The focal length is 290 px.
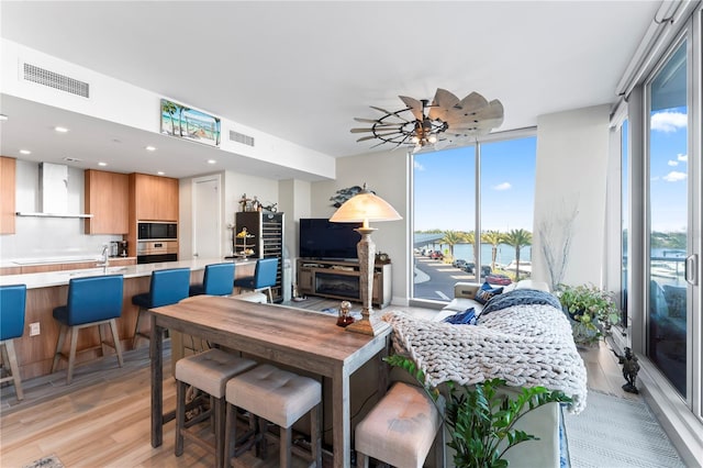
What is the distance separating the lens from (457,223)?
5.07 m

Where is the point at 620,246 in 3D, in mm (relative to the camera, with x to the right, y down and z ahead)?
(3366, 158, 3646)

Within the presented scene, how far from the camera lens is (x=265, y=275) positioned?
4203 mm

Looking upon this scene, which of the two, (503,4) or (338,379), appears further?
(503,4)

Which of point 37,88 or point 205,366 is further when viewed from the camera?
point 37,88

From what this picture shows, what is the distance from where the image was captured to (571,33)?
2.29m

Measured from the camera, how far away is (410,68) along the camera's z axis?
274 cm

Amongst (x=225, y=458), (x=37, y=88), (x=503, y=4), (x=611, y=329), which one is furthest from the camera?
(x=611, y=329)

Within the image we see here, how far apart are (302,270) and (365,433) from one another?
5.11m

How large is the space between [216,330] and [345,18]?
2251mm

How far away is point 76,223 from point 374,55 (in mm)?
6033

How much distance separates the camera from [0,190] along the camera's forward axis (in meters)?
4.36

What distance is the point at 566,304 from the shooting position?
327cm

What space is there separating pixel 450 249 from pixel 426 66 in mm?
3272

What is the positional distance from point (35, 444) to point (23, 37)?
2896 mm

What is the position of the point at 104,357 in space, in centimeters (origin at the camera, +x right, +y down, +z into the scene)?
(-264, 132, 311)

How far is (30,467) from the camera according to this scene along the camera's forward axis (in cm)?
168

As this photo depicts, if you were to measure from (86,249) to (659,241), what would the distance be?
320 inches

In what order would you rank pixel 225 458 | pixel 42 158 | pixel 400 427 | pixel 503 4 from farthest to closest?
pixel 42 158 → pixel 503 4 → pixel 225 458 → pixel 400 427

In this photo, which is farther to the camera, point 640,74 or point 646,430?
point 640,74

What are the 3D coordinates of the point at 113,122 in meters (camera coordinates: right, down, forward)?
(-2.31, -1.08, 2.82)

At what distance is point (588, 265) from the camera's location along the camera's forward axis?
366 cm

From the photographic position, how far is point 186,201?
235 inches
